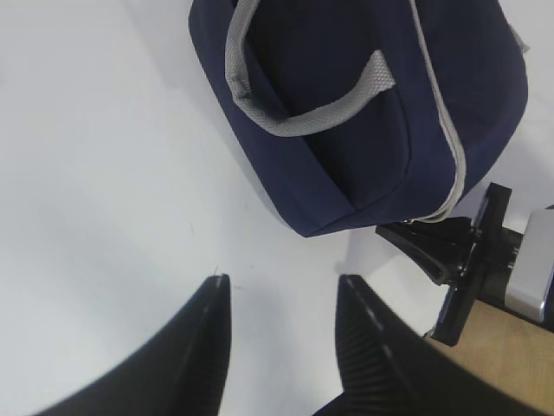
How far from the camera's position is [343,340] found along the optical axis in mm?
109

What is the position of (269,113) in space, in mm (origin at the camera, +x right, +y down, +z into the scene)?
(-6, -46, 237)

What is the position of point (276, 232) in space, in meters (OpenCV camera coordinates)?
(-0.003, 0.032, 0.372)

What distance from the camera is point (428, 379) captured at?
70 millimetres

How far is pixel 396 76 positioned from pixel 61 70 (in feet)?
0.943

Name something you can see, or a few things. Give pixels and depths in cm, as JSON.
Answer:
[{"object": "bag", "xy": [346, 113], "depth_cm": 20.2}]

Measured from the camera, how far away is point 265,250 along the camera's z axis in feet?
1.209

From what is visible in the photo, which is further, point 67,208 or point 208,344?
point 67,208

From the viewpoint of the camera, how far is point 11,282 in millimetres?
326

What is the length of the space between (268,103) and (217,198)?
14.4cm

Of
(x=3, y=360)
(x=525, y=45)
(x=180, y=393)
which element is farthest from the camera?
(x=525, y=45)

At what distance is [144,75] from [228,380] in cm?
26.4

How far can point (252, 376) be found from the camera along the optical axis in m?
0.353

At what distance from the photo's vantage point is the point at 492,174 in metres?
0.423

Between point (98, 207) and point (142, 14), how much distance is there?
0.561 feet

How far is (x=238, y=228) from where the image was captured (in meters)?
0.366

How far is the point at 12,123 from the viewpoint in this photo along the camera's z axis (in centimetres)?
34.0

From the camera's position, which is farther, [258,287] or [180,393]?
[258,287]
